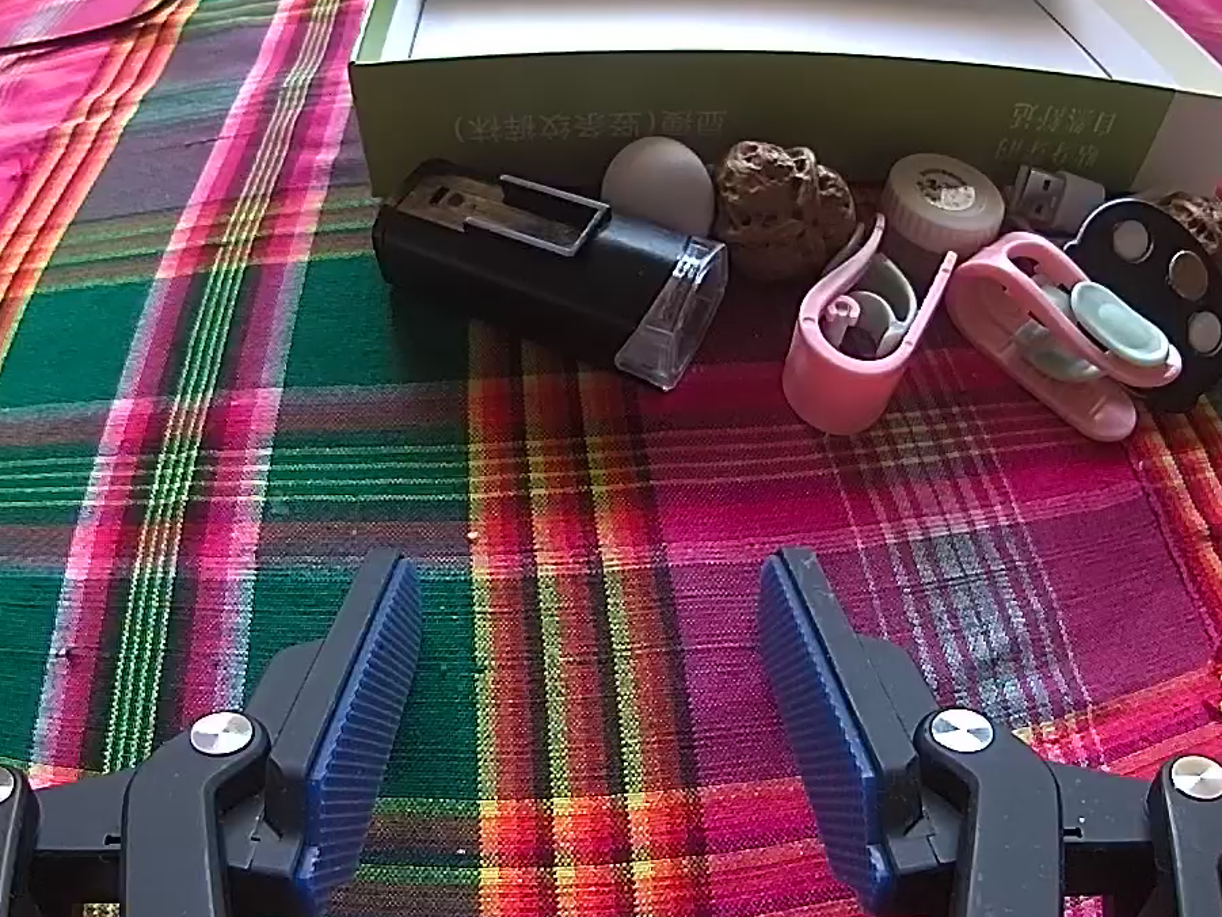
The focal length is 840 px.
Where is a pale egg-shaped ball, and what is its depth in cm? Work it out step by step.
Pixel: (658, 185)
Edge pixels: (608, 168), (714, 196)
Apparent size = √((714 - 608)² + (196 - 168)²) = 110 px
Actual size ≈ 2.2 cm
Depth = focal length · actual size / apparent size = 840 · 2.2 / 110 = 16.8 cm
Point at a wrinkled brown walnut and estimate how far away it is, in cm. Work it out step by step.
Pixel: (780, 212)
Edge pixels: (787, 148), (787, 281)
Apparent size = 281 - 148 = 133 px
Actual size ≈ 2.5 cm
Depth = focal length · actual size / apparent size = 840 · 2.5 / 133 = 15.8 cm
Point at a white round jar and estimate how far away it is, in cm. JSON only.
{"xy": [943, 205], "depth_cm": 16.1}
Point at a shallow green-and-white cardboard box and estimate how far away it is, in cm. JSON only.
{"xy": [762, 96], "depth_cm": 17.4}
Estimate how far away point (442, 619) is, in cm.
12.4
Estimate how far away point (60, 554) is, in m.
0.13
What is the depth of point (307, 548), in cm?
13.1
